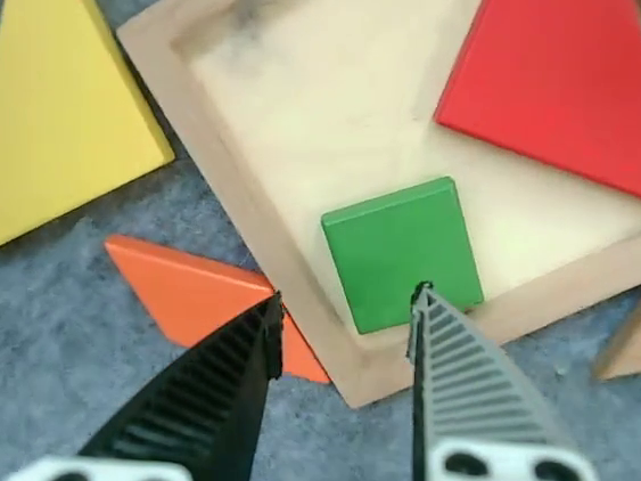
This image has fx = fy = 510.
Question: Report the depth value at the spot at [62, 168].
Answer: Depth: 5.4 in.

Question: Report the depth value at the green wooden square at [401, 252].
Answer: Depth: 5.4 in.

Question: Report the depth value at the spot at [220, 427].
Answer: Depth: 3.4 in.

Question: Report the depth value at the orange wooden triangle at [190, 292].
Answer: Depth: 5.7 in.

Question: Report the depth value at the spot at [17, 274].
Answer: Depth: 6.2 in.

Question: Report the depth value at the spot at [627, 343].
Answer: Depth: 5.6 in.

